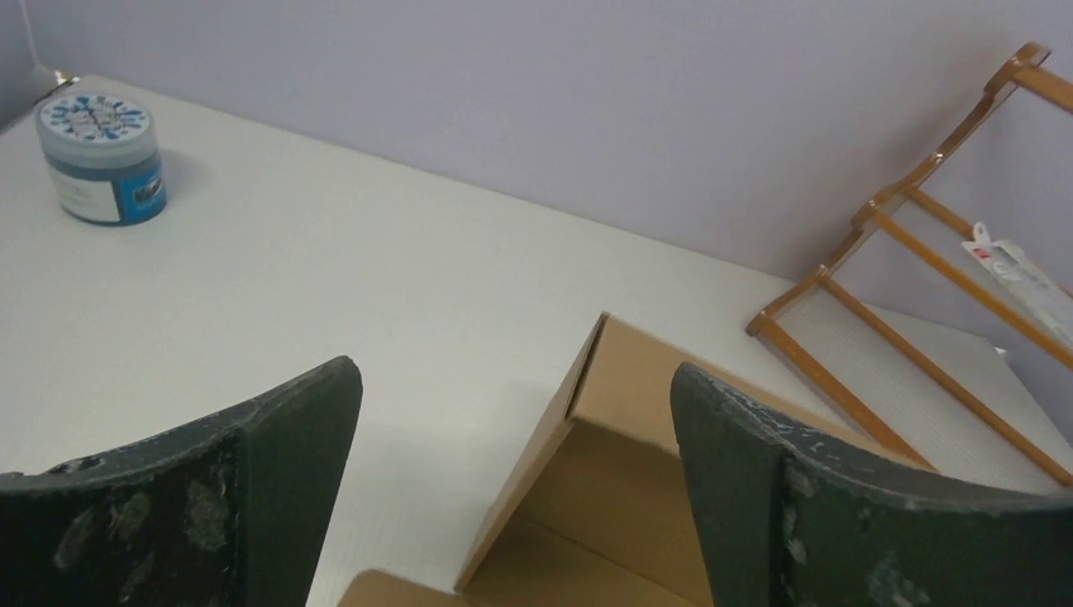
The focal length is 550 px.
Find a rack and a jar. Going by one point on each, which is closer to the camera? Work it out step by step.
Rack: at (911, 355), depth ≈ 61.5 cm
Jar: at (101, 157), depth ≈ 36.1 cm
Depths: 36.1 < 61.5
Closer: jar
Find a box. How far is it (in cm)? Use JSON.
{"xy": [634, 419], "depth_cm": 20.8}
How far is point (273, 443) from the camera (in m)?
0.101
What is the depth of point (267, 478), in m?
0.099
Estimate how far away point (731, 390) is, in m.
0.117
